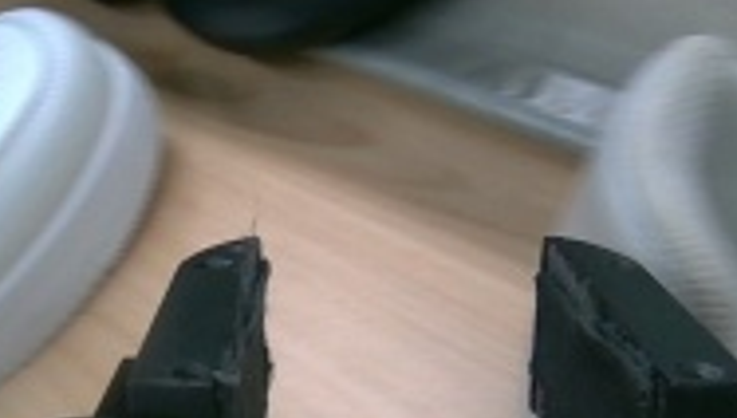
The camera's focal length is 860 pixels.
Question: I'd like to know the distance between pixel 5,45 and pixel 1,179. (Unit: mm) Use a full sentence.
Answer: The distance of pixel 5,45 from pixel 1,179 is about 48 millimeters.

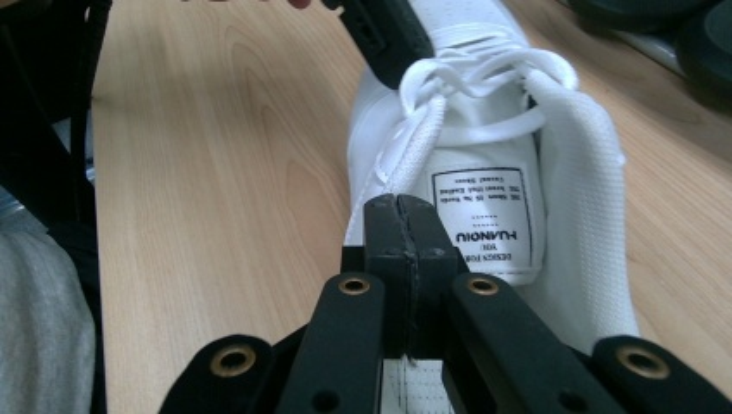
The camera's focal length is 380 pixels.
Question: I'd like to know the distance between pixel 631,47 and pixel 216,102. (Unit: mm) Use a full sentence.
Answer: The distance of pixel 631,47 from pixel 216,102 is about 296 millimeters.

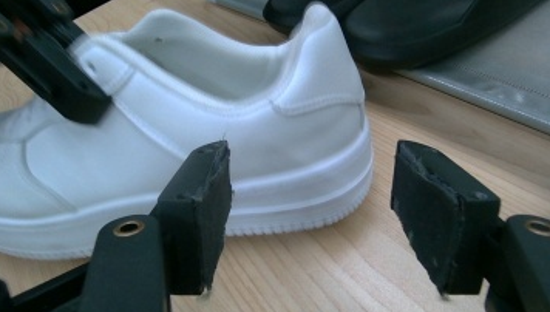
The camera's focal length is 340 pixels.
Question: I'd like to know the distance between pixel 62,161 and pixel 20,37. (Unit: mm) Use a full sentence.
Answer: The distance of pixel 62,161 from pixel 20,37 is about 62 millimeters.

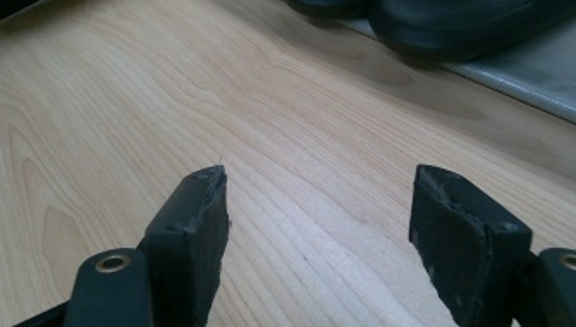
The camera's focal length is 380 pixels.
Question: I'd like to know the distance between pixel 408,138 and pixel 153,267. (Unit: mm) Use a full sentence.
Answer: The distance of pixel 408,138 from pixel 153,267 is about 173 millimeters.

